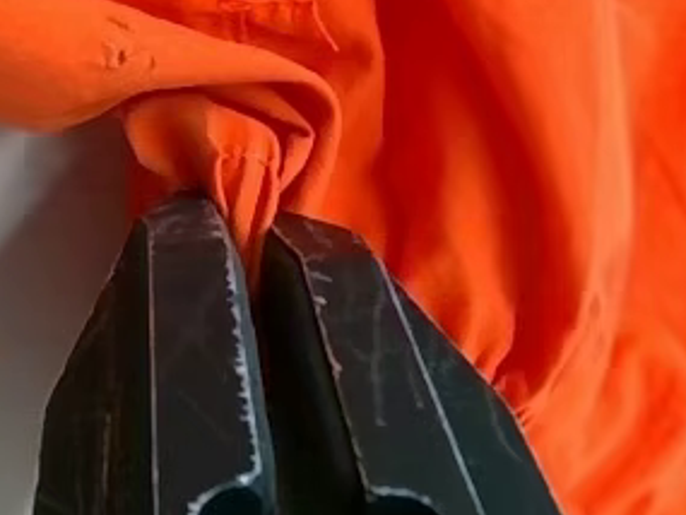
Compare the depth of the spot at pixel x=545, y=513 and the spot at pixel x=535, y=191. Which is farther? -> The spot at pixel x=535, y=191
